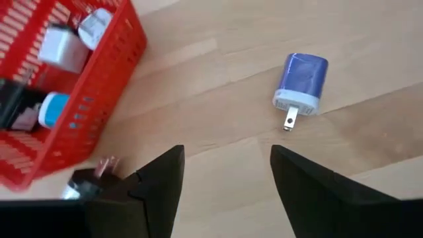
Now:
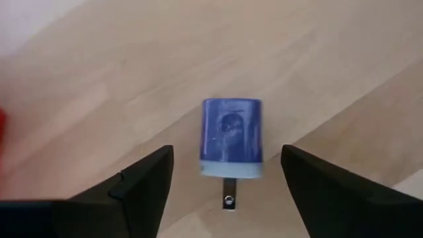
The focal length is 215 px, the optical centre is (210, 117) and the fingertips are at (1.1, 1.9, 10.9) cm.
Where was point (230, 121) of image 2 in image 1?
[305, 68]
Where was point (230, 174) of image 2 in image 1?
[297, 99]
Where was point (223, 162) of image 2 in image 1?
[294, 91]
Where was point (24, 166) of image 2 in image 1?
[147, 78]
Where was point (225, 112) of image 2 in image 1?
[304, 62]
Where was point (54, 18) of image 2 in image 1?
out of view
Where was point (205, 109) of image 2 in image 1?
[291, 58]
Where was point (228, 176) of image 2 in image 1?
[295, 100]
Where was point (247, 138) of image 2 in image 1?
[314, 80]
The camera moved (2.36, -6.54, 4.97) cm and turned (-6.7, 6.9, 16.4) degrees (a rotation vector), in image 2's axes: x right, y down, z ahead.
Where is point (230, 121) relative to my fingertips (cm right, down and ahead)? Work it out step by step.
Match in image 1: (305, 68)
Lens distortion: small
Without the rotation = (305, 68) rotated by (6.7, -6.9, -16.4) degrees = (258, 22)
Shift in y = 22 - 121 = -99 px
Pixels from centre = 22 - 117 = -95 px
Depth = (focal length × move down - pixels from centre × move ahead) / shift = (215 × (-6.54) - (-95) × 4.97) / (-99) = (-1406.1 - (-472.15)) / (-99) = -933.95 / (-99) = 9.4 cm
Right of the camera = (x - centre x) × depth / focal length = (230 - 210) × 9.4 / 215 = 0.9 cm
Down from the camera = (y - centre y) × depth / focal length = (121 - 117) × 9.4 / 215 = 0.2 cm
From the fingertips = (right, down, depth) - fingertips = (0.9, 0.2, 9.4) - (1.1, 1.9, 10.9) = (-0.2, -1.7, -1.5) cm
Would closing now pinch that exact spot? no
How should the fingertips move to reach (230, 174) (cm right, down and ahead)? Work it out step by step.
Match in image 1: (297, 99)
Lens distortion: small
Without the rotation = (297, 99) rotated by (6.7, -6.9, -16.4) degrees = (258, 55)
Shift in y = 55 - 174 = -119 px
Pixels from centre = 55 - 117 = -62 px
Depth = (focal length × move down - pixels from centre × move ahead) / shift = (215 × (-6.54) - (-62) × 4.97) / (-119) = (-1406.1 - (-308.14)) / (-119) = -1097.96 / (-119) = 9.2 cm
Right of the camera = (x - centre x) × depth / focal length = (230 - 210) × 9.2 / 215 = 0.9 cm
Down from the camera = (y - centre y) × depth / focal length = (174 - 117) × 9.2 / 215 = 2.4 cm
From the fingertips = (right, down, depth) - fingertips = (0.9, 2.4, 9.2) - (1.1, 1.9, 10.9) = (-0.2, 0.5, -1.7) cm
Would closing now pinch that exact spot? yes
